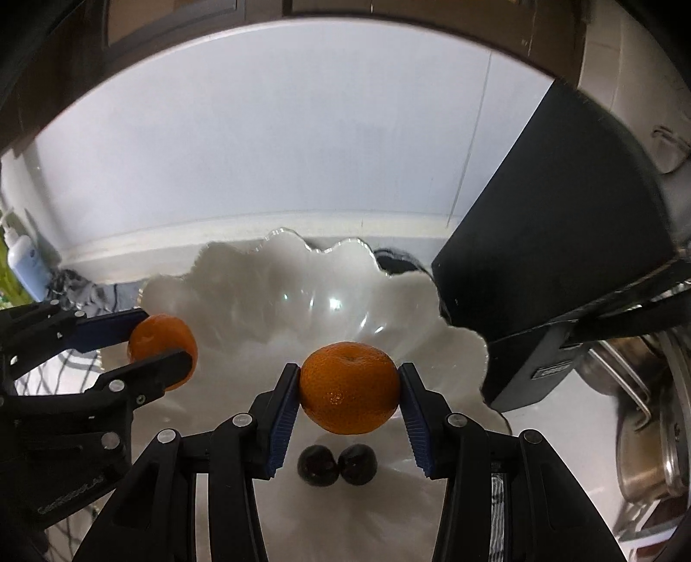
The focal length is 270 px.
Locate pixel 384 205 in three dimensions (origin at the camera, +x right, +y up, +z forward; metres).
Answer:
(0.035, 0.093, 0.256)

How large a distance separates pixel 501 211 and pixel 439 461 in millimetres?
152

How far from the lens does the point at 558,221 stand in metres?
0.10

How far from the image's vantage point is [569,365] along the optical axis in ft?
0.48

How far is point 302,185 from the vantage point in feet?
0.76

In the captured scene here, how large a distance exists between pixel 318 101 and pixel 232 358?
22.4cm

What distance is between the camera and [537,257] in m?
0.12

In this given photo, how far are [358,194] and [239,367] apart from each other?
0.19 meters

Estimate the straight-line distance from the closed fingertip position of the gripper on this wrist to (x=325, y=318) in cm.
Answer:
9.7

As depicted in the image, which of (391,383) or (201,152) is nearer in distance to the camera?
(391,383)

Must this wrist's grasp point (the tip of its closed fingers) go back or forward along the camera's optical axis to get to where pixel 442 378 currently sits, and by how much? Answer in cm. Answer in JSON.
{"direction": "forward", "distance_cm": 3.9}

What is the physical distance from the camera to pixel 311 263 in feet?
0.71

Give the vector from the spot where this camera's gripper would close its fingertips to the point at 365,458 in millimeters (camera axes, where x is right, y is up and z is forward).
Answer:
(9, -63, 14)

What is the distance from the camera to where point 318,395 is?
100 mm

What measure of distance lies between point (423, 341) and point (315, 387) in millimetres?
107

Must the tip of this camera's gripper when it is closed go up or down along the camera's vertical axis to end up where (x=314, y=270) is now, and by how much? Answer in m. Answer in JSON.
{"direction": "up", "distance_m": 0.058}

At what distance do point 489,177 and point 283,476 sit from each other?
1.058 ft

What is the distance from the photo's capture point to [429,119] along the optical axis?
0.606ft

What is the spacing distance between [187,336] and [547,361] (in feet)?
0.73

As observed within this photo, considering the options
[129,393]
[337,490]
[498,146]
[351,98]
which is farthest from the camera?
[498,146]

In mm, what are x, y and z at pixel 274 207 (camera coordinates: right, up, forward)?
(-75, 90, 248)

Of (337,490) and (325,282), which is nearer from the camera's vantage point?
(337,490)

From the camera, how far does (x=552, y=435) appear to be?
172mm

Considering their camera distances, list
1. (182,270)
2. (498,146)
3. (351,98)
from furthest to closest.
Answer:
(182,270), (498,146), (351,98)

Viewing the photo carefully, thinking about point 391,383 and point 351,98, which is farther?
point 351,98

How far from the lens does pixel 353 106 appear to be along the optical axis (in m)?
0.17

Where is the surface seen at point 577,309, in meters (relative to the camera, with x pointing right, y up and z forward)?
(0.104, -0.005, 0.088)
